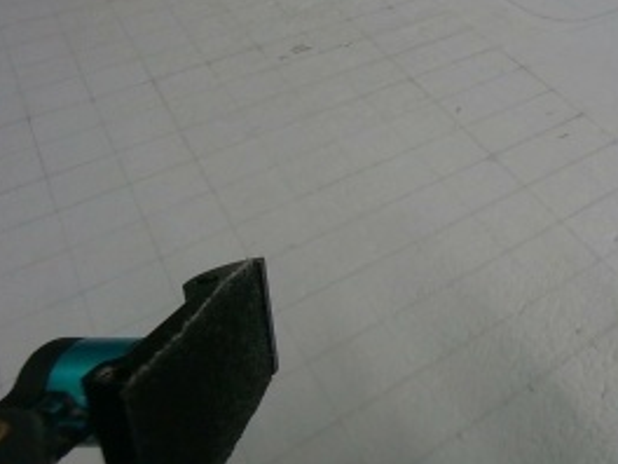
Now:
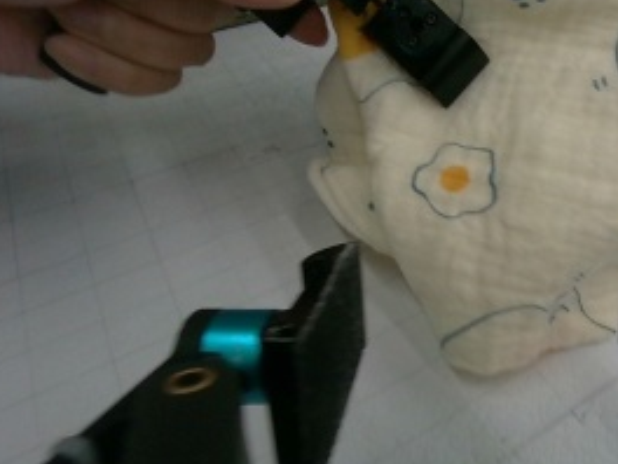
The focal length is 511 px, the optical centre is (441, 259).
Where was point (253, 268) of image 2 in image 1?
[298, 166]
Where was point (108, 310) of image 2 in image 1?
[148, 208]
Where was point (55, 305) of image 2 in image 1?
[90, 204]
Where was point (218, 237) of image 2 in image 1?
[256, 136]
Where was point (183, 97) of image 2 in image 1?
out of view
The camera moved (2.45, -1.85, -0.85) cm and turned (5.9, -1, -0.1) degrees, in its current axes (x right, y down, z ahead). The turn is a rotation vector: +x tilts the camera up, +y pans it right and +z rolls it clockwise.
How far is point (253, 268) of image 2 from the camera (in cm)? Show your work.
In image 1: (298, 166)
Lens distortion: small
With the camera's turn undone = (298, 166) rotated by (-5.9, 1, 0.1) degrees = (310, 220)
Shift in x = 310 - 253 = 57 px
Pixels from centre = 310 - 441 = -131 px
Depth = (focal length * move right - pixels from centre * move ahead) / shift = (511 * 2.45 - (-131) * (-0.85)) / 57 = (1251.95 - 111.35) / 57 = 1140.6 / 57 = 20.0 cm
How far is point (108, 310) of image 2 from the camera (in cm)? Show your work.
In image 1: (148, 208)
Lens distortion: small
With the camera's turn undone = (148, 208) rotated by (-5.9, 1, 0.1) degrees = (161, 261)
Shift in x = 161 - 108 = 53 px
Pixels from centre = 161 - 441 = -280 px
Depth = (focal length * move right - pixels from centre * move ahead) / shift = (511 * 2.45 - (-280) * (-0.85)) / 53 = (1251.95 - 238) / 53 = 1013.95 / 53 = 19.1 cm
